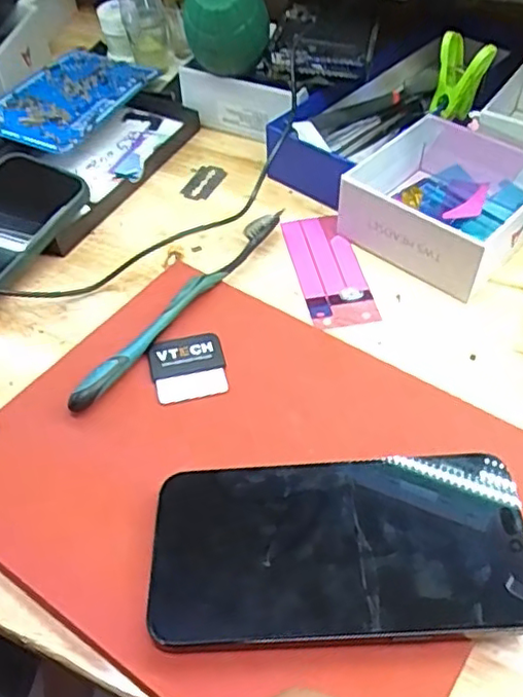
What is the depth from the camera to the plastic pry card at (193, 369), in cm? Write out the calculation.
Edge pixels: (150, 375), (225, 360)
True span parallel to the image plane ≈ 4.1 cm
Span in the image = √((225 - 150)² + (375 - 360)²) = 76 px
Focal length ≈ 640 px
Depth = focal length × true span / span in the image = 640 × 4.1 / 76 = 34.5 cm
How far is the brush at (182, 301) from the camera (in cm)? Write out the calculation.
Edge pixels: (69, 409), (283, 210)
True span parallel to the image plane ≈ 17.1 cm
Span in the image = √((283 - 69)² + (409 - 210)²) = 292 px
Depth = focal length × true span / span in the image = 640 × 17.1 / 292 = 37.5 cm
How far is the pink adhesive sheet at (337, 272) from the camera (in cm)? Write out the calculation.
Edge pixels: (310, 217), (349, 326)
True span parallel to the image plane ≈ 7.5 cm
Span in the image = √((349 - 310)² + (326 - 217)²) = 116 px
Depth = focal length × true span / span in the image = 640 × 7.5 / 116 = 41.4 cm
